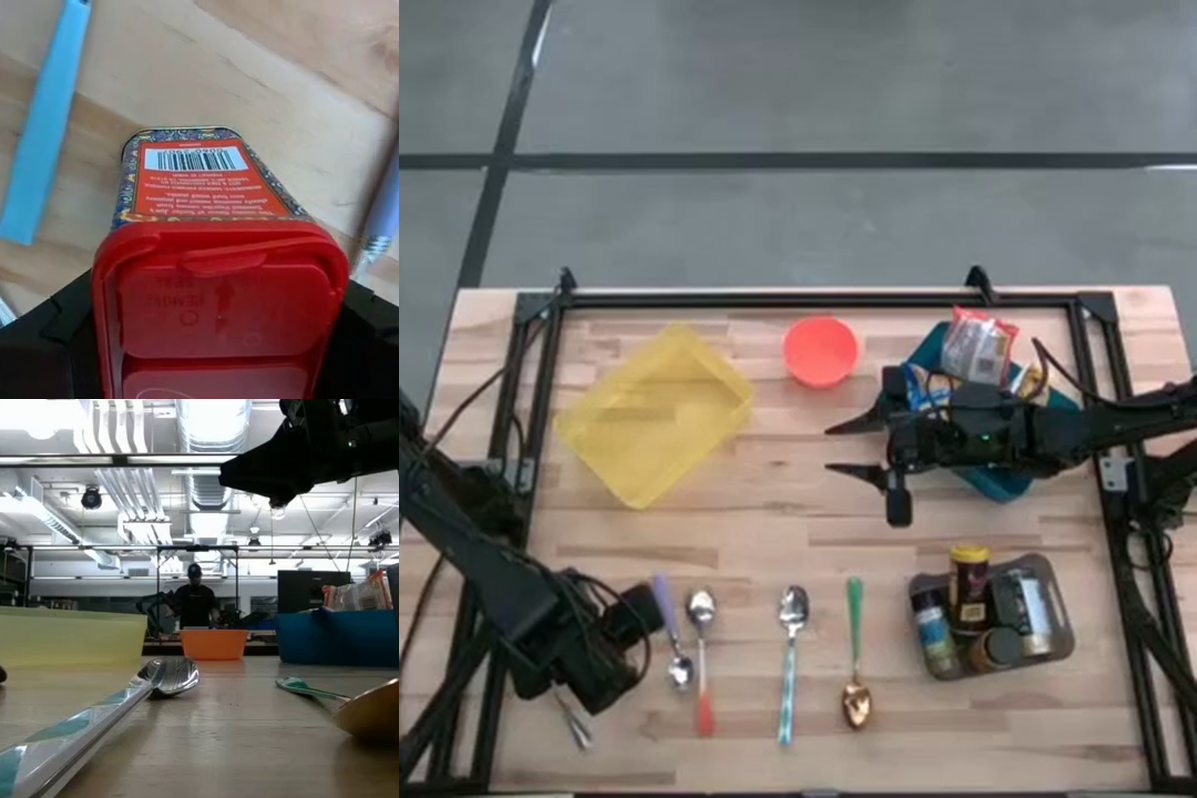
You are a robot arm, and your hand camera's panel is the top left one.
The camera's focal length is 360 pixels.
From the wrist camera, does the blue-handled spoon @ (46,122) show up left or right of the gripper?
left
In the tool frame, what's the up-or-down component of the offset to the blue-handled spoon @ (46,122) from the tool axis?
3.9 cm up
How far are the pincers' tips from the red flip-top lid @ (208,276)?
around 4.9 cm
Along the gripper's forward direction, how far do the fingertips have left to the blue-handled spoon @ (46,122)?
around 3.1 cm
